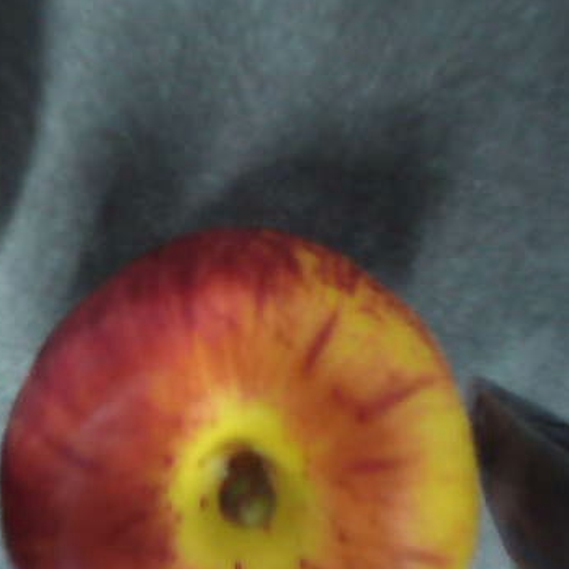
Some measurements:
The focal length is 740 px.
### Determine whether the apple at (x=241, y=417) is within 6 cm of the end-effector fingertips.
Yes

